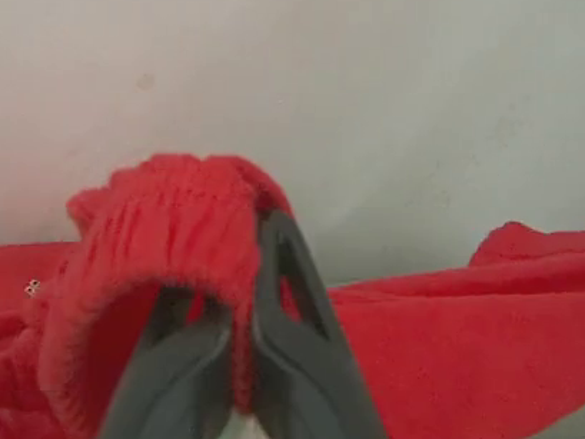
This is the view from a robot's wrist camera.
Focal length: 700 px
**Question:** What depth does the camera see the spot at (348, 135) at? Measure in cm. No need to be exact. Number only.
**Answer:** 42

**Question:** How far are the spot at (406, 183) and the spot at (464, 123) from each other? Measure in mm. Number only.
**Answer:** 61

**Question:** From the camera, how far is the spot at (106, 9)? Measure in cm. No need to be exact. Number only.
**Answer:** 27

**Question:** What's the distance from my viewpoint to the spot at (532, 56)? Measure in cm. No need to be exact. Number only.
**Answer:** 44

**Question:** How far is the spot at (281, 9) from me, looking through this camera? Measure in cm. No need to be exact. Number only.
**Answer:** 31

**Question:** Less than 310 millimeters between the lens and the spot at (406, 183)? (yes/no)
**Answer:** no

